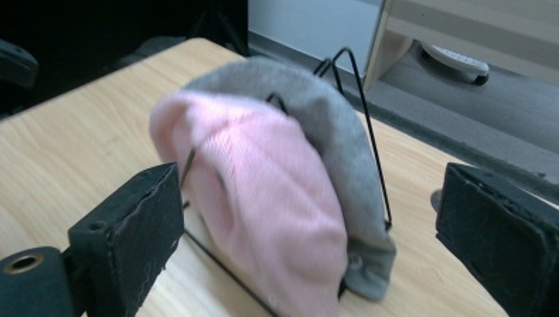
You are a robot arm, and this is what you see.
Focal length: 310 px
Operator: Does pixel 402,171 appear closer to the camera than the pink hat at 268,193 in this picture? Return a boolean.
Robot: false
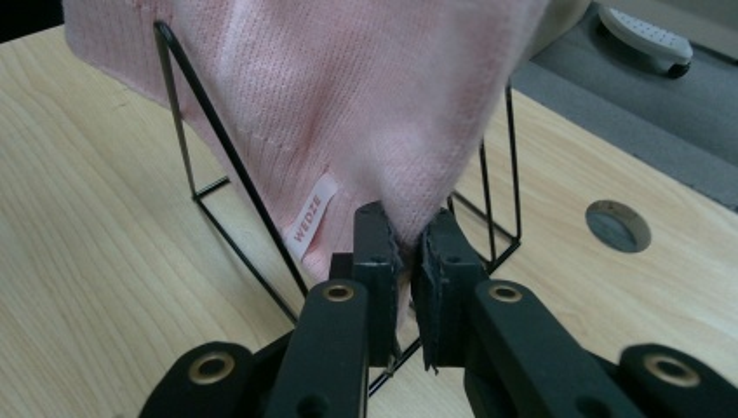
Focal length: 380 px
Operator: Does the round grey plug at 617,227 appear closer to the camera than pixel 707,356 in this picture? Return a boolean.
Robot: false
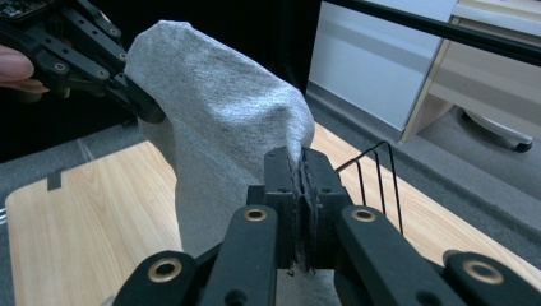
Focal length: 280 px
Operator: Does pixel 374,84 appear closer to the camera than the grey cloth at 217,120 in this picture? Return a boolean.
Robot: false
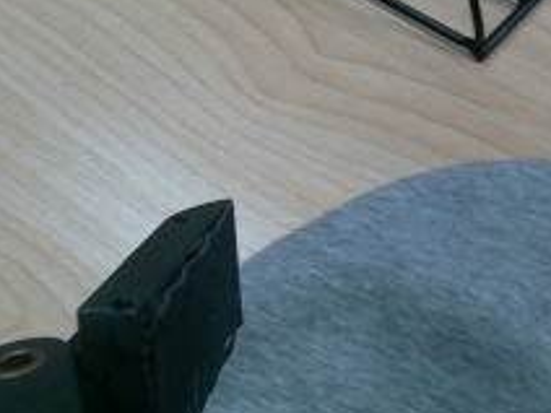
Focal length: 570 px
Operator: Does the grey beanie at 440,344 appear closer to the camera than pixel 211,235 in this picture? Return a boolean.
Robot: false
